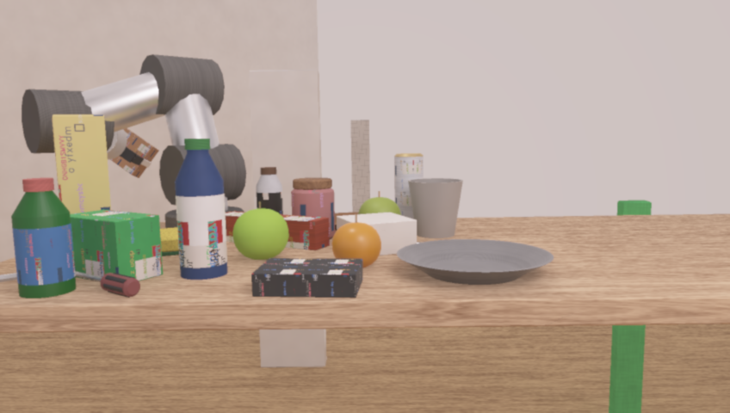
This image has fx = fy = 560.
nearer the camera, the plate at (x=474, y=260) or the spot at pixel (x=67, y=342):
the plate at (x=474, y=260)
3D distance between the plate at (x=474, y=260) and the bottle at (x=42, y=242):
0.510 m
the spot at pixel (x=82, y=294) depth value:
0.622 m
